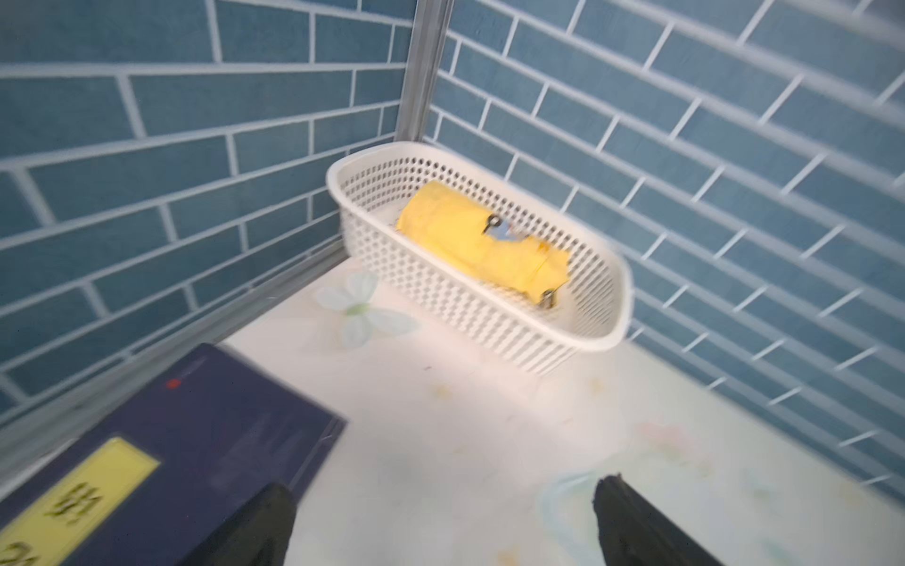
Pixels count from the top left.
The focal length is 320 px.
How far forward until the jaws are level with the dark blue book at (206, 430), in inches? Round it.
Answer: ~4 inches
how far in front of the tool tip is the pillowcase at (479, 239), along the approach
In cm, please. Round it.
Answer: ~35 centimetres
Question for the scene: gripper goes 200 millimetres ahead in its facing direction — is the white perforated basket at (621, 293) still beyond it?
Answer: yep
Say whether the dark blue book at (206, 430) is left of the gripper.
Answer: yep
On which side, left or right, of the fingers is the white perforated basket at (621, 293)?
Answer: right
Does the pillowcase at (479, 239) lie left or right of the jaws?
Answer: right
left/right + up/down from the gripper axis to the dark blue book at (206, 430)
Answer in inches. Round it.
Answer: left by 7 inches, then down by 4 inches
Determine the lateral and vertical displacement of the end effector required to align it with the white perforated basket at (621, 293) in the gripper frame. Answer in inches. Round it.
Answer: right by 8 inches, then down by 3 inches
